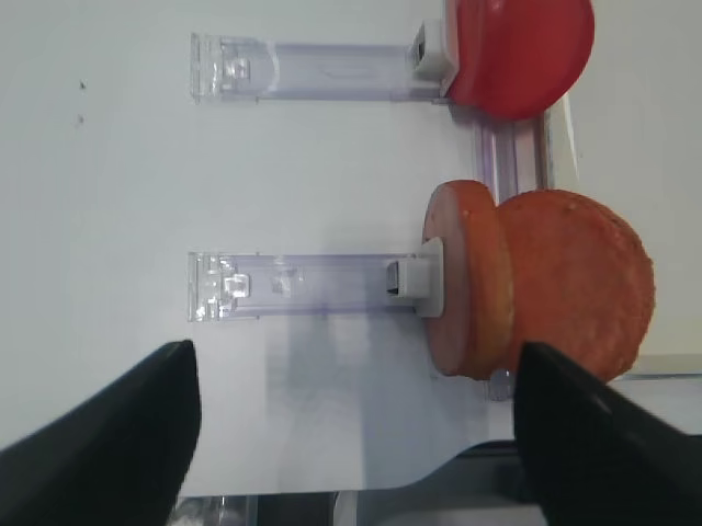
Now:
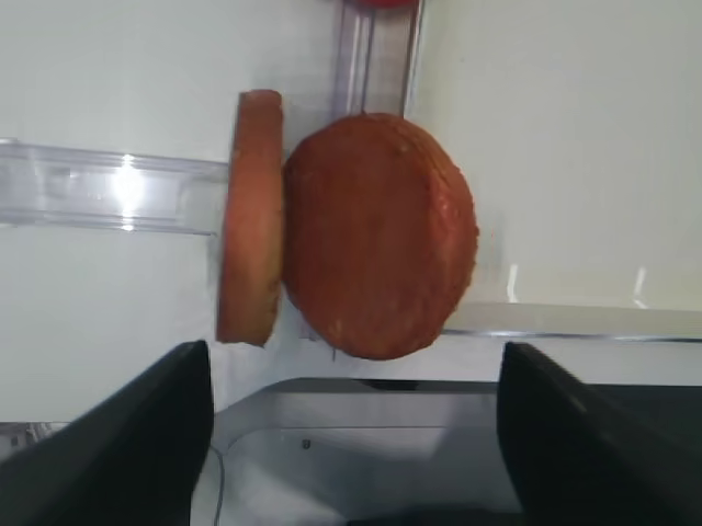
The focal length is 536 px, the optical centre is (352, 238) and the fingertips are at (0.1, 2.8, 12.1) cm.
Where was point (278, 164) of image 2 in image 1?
[497, 217]
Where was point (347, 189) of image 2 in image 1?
[526, 248]
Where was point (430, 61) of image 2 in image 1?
[559, 158]
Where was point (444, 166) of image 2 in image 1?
[611, 213]
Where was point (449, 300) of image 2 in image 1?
[644, 317]
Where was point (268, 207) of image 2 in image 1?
[498, 244]
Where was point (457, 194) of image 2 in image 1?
[628, 232]
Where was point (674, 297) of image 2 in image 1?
out of view
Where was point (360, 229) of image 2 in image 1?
[545, 277]
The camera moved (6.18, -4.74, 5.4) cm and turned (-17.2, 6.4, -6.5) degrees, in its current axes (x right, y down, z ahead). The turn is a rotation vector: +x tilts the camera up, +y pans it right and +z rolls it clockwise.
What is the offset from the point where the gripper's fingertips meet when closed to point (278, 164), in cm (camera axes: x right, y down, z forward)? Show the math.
Same point in image 1: (497, 217)
Lens distortion: small
Corrected for the turn = (497, 217) rotated by (17.2, -6.4, 6.5) degrees = (451, 66)
Shift in x = 451 - 278 = 173 px
Pixels from centre = 451 - 352 = 99 px
Depth = (focal length · move right - pixels from centre · move ahead) / shift = (536 · 6.18 - 99 · 5.4) / 173 = (3312.48 - 534.6) / 173 = 2777.88 / 173 = 16.1 cm
Right of the camera = (x - centre x) · depth / focal length = (278 - 352) · 16.1 / 536 = -2.2 cm
Down from the camera = (y - centre y) · depth / focal length = (164 - 238) · 16.1 / 536 = -2.2 cm
From the fingertips = (right, down, depth) - fingertips = (-2.2, -2.2, 16.1) - (0.1, 2.8, 12.1) = (-2.3, -5.0, 4.0) cm
Between the fingers? no
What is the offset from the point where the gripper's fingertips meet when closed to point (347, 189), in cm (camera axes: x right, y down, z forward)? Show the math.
Same point in image 1: (526, 248)
Lens distortion: small
Corrected for the turn = (526, 248) rotated by (17.2, -6.4, 6.5) degrees = (473, 102)
Shift in x = 473 - 347 = 126 px
Pixels from centre = 473 - 352 = 121 px
Depth = (focal length · move right - pixels from centre · move ahead) / shift = (536 · 6.18 - 121 · 5.4) / 126 = (3312.48 - 653.4) / 126 = 2659.08 / 126 = 21.1 cm
Right of the camera = (x - centre x) · depth / focal length = (347 - 352) · 21.1 / 536 = -0.2 cm
Down from the camera = (y - centre y) · depth / focal length = (189 - 238) · 21.1 / 536 = -1.9 cm
From the fingertips = (right, down, depth) - fingertips = (-0.2, -1.9, 21.1) - (0.1, 2.8, 12.1) = (-0.3, -4.7, 9.0) cm
Between the fingers? no
